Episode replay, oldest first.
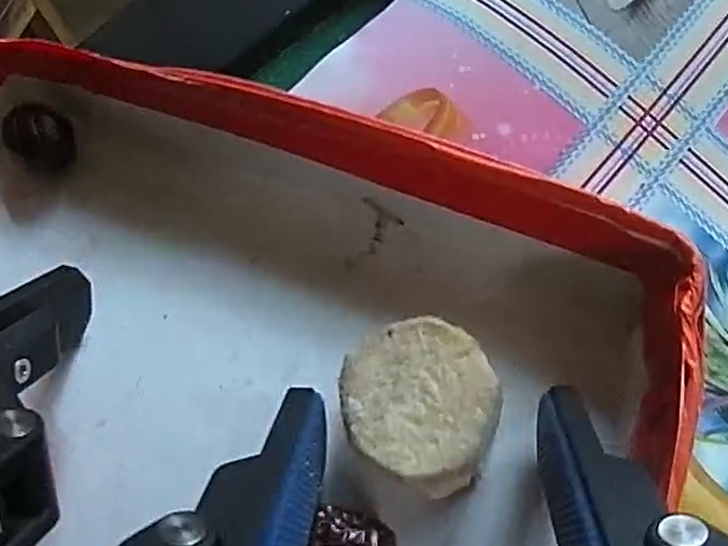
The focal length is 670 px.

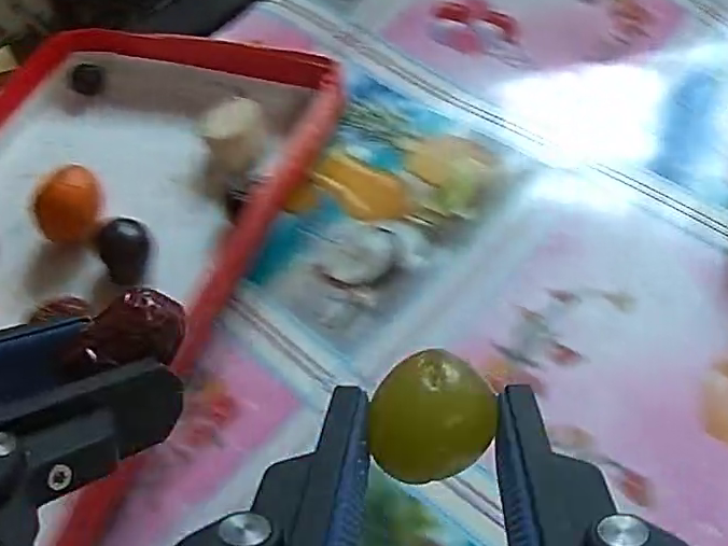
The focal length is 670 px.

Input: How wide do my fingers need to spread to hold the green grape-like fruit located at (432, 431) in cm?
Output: about 2.4 cm
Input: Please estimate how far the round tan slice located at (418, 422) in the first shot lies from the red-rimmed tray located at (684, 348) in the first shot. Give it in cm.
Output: about 4.8 cm
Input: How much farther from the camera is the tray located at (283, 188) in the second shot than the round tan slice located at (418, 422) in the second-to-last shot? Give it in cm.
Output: 14.8 cm
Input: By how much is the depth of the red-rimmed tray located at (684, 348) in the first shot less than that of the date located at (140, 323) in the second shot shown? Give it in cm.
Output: 2.2 cm
